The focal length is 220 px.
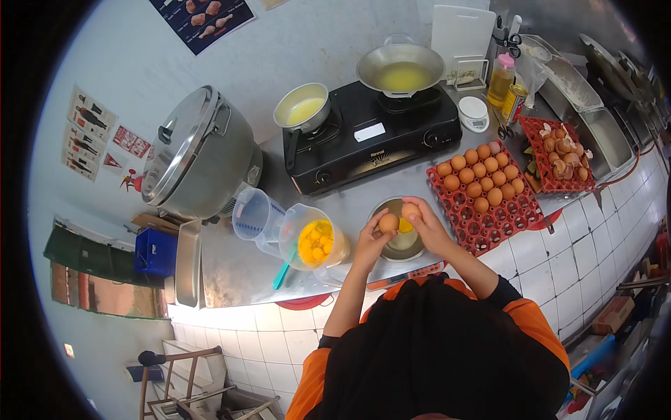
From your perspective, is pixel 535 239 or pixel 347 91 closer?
pixel 347 91

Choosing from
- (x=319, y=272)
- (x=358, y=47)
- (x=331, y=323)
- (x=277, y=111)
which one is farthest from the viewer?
(x=358, y=47)

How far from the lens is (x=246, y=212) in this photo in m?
0.664

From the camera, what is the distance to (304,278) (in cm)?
64.1

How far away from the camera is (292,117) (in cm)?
68.0

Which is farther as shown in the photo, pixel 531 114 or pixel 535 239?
pixel 535 239

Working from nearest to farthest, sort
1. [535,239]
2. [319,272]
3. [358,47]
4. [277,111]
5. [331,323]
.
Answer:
[331,323] → [319,272] → [277,111] → [358,47] → [535,239]

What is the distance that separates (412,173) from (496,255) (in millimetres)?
894

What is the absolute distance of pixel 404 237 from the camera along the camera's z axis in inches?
24.94

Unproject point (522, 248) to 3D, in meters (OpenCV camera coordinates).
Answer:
(1.163, 0.278, 1.156)

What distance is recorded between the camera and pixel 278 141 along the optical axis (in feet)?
2.763

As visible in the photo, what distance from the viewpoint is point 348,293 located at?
427 millimetres

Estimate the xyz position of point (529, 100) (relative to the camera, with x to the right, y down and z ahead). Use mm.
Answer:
(708, -442, 579)

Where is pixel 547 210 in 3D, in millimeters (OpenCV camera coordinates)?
(603, 6, 476)

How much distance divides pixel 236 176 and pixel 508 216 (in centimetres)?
87.3

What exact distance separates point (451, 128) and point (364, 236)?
0.433m

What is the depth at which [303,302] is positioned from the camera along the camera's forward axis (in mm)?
891

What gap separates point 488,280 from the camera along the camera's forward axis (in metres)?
0.355

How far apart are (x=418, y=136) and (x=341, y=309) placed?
0.525 meters

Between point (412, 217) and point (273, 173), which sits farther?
point (273, 173)

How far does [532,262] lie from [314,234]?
4.817ft

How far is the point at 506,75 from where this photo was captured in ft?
1.578

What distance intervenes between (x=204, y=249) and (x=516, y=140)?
4.624 feet
